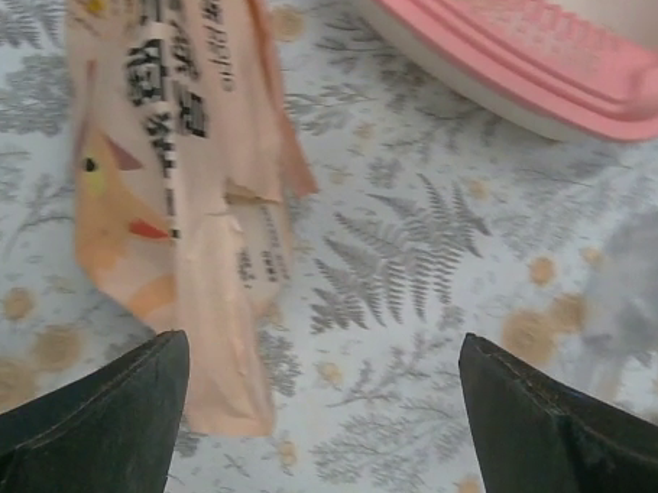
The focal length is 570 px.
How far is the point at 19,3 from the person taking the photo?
40.2cm

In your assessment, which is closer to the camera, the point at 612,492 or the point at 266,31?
the point at 612,492

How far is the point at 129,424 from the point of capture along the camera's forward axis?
10.6 cm

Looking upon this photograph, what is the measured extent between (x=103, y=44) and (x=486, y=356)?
10.14 inches

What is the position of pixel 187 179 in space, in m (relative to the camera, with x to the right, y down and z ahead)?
(-0.059, -0.028, 0.240)

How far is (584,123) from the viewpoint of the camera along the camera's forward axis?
1.211 feet

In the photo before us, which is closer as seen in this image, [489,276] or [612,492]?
[612,492]

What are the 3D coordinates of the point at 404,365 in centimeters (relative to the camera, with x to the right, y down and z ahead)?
(5.4, 8.6, 40.5)

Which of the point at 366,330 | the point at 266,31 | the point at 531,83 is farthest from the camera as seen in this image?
the point at 366,330

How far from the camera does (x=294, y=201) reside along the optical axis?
0.41 metres

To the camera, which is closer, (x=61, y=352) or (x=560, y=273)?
(x=61, y=352)

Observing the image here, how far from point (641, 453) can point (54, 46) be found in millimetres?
436

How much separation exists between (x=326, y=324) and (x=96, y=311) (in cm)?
15.6

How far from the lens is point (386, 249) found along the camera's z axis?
1.369ft

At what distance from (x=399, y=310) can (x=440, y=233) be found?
66mm

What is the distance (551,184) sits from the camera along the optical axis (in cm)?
45.0

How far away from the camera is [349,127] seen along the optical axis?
1.406ft

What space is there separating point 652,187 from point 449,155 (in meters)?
0.18

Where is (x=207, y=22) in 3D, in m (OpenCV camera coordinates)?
(-0.060, -0.110, 0.287)

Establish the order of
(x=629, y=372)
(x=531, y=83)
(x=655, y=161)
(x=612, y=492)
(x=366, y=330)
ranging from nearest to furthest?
(x=612, y=492) < (x=531, y=83) < (x=366, y=330) < (x=629, y=372) < (x=655, y=161)

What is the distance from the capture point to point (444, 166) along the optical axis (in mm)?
436

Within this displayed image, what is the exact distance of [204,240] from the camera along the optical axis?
24.2 cm

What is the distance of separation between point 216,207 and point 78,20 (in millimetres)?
138
